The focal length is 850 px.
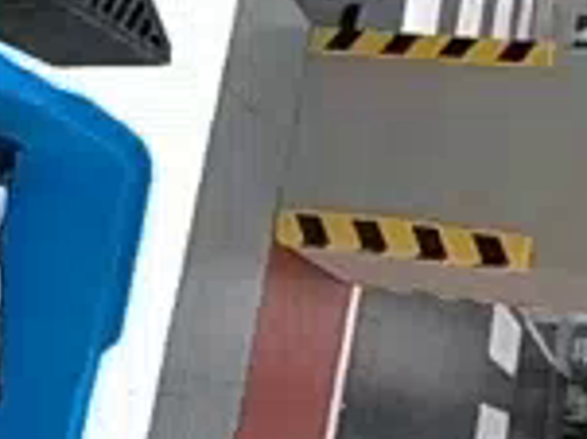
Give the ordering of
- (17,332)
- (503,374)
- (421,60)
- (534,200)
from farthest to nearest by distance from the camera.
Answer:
(503,374) > (421,60) > (534,200) > (17,332)

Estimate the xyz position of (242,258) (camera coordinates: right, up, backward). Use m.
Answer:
(-0.136, -0.116, -2.543)

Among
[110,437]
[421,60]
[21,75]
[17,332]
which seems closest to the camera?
[21,75]

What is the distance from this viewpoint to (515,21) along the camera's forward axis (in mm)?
5865

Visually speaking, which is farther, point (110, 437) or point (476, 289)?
point (476, 289)

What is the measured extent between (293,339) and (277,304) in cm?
20.7

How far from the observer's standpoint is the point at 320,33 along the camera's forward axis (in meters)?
2.835

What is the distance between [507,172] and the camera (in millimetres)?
2479

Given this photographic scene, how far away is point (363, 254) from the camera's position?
2707 millimetres

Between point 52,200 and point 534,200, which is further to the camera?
point 534,200

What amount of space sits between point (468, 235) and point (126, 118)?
194.8cm

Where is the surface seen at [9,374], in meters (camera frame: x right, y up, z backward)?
(-0.152, -0.086, -0.499)

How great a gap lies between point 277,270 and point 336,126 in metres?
0.543

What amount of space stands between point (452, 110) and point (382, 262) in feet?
1.766

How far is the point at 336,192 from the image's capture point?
265.6 centimetres

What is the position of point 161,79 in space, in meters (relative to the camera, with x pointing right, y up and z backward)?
(-0.094, 0.104, -0.670)

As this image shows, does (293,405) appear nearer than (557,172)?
No

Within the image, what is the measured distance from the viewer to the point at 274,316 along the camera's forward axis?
294.9 cm

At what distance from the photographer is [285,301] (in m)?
3.026

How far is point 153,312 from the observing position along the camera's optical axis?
26.92 inches

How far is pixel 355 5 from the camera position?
10.430 feet

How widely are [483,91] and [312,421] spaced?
1522mm

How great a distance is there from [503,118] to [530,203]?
0.955ft
